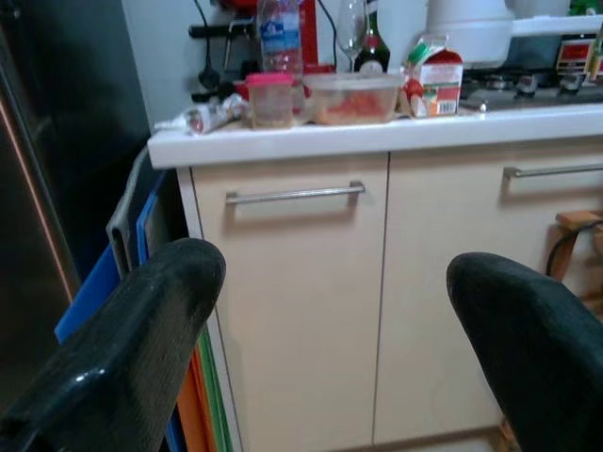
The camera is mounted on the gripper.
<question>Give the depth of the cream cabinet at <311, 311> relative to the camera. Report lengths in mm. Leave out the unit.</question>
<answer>664</answer>
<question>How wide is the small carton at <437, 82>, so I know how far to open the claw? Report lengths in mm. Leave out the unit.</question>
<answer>79</answer>
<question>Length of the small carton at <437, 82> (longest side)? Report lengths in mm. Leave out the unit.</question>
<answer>114</answer>
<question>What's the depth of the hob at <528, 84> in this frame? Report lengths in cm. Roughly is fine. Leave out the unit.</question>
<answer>60</answer>
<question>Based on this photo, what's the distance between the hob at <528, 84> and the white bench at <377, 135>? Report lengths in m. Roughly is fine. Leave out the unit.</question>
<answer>0.29</answer>
